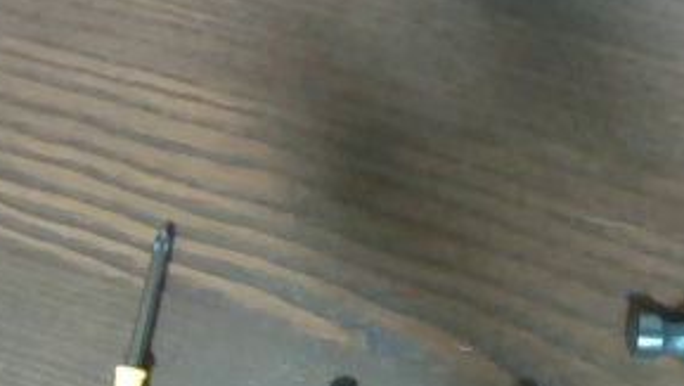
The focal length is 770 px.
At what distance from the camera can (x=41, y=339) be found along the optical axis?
287mm

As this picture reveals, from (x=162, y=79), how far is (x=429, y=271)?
0.418 feet

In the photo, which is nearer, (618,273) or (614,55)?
(618,273)

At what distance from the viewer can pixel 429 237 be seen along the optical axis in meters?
0.288

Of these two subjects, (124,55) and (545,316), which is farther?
(124,55)

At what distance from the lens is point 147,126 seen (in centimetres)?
30.6

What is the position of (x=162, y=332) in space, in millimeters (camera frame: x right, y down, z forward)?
(-65, 51, 285)

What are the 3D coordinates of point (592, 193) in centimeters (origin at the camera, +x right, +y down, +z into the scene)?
(9.6, 0.0, 28.8)

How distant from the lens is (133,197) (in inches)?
11.78

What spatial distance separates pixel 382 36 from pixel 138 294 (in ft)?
0.446

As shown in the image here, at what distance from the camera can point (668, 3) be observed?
30.7 centimetres

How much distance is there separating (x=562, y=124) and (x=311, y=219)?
0.104m

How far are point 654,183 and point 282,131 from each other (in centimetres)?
14.5

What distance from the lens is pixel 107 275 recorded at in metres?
0.292

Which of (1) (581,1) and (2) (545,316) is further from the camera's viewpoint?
(1) (581,1)

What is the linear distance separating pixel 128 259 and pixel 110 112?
0.058 meters

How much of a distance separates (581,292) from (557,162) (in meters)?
0.051

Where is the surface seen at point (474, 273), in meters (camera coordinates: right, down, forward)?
(0.050, 0.030, 0.283)

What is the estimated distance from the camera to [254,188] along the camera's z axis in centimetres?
29.7

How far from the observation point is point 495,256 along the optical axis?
284 mm

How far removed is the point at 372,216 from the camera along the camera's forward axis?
0.291 m
